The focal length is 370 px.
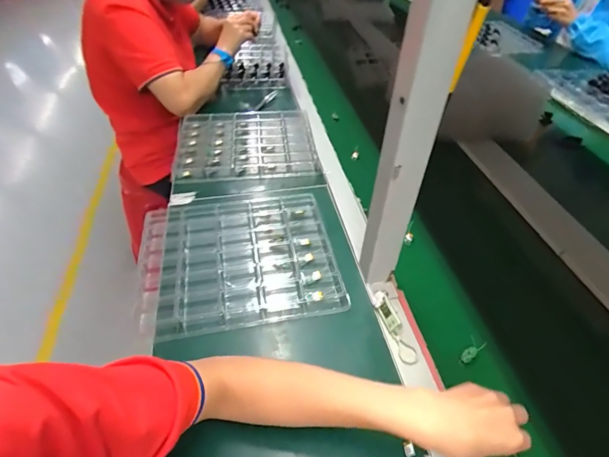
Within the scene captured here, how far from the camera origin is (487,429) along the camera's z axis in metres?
0.346

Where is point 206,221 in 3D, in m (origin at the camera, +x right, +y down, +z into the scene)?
(-0.168, -0.013, 0.641)

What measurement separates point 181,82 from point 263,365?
75.9 cm

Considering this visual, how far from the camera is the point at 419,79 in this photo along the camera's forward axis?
0.350m

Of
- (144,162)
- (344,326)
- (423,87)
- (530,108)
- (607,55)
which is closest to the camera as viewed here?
(423,87)

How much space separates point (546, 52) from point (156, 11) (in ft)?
4.221

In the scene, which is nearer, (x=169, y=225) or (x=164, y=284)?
(x=164, y=284)

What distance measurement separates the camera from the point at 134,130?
1039mm

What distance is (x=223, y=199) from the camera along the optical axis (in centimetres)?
68.3

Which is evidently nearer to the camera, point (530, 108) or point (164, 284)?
point (164, 284)

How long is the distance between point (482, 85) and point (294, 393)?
68.5cm

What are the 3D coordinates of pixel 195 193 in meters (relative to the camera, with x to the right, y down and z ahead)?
(-0.205, -0.065, 0.703)

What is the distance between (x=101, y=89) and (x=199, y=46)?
1.631 feet

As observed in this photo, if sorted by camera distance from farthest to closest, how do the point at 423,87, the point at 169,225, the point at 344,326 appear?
the point at 169,225 > the point at 344,326 > the point at 423,87

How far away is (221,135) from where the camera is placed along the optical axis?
2.744 feet

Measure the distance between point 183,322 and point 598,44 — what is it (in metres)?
1.503

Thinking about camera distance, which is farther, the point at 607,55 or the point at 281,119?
the point at 607,55

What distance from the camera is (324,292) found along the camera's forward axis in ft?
1.797

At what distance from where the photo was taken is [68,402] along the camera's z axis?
244mm

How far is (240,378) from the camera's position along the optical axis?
0.383 m

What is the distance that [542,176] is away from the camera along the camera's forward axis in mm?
938

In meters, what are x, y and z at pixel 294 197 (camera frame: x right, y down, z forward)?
(-0.018, -0.055, 0.678)

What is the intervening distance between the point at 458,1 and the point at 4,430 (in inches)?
16.85
